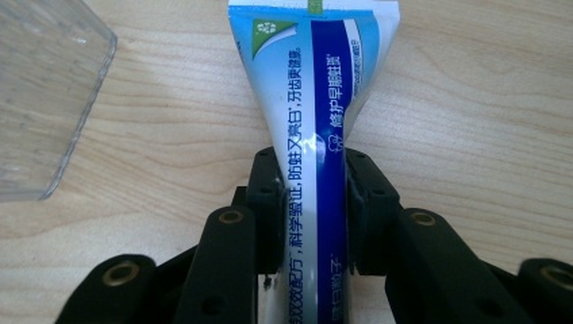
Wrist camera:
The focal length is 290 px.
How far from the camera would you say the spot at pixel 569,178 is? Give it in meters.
0.116
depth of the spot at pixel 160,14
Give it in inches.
5.2
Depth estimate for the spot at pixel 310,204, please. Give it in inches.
3.0
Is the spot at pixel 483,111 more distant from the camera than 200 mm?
No.
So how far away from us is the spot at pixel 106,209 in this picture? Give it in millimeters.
122
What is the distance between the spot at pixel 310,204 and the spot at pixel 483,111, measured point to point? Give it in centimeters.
9.2
